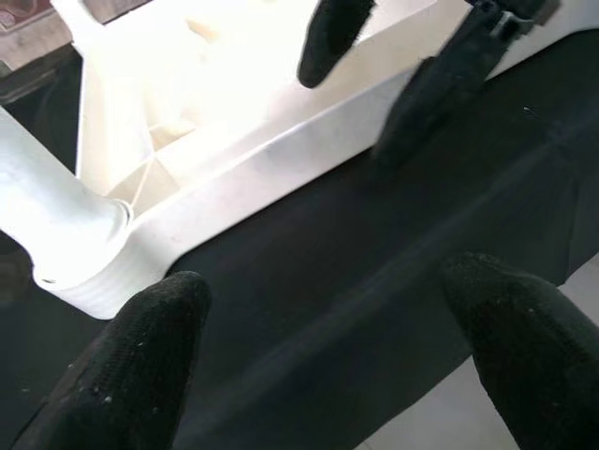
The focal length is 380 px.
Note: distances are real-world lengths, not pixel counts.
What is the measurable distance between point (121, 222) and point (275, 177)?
0.260ft

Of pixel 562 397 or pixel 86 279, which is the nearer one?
pixel 562 397

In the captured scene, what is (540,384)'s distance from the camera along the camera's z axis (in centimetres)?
6.5

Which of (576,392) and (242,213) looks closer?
(576,392)

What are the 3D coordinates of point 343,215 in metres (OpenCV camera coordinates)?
(0.019, -0.004, 0.184)

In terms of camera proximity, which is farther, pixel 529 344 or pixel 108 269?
pixel 108 269

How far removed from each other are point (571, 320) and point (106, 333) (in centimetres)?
8.1

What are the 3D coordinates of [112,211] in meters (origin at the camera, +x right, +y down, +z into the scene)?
(-0.093, -0.006, 0.185)

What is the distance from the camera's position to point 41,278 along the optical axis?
173mm

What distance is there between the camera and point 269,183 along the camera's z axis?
20.0cm

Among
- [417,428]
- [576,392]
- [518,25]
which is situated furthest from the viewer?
[417,428]

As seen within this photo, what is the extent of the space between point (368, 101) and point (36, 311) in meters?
0.208

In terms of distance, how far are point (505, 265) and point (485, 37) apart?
76 millimetres

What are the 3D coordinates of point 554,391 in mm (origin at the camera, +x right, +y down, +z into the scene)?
(41, 28, 62)

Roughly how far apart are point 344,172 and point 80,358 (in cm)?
15.6

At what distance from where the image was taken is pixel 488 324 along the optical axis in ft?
0.257

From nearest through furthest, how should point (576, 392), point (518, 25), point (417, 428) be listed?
1. point (576, 392)
2. point (518, 25)
3. point (417, 428)

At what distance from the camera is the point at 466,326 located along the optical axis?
8.6 centimetres

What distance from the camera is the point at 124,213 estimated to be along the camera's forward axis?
0.622 feet

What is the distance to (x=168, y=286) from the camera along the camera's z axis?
0.279 feet

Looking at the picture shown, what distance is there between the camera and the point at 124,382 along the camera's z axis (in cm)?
6.1

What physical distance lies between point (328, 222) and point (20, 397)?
0.527 ft

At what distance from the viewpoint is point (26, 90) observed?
471 millimetres
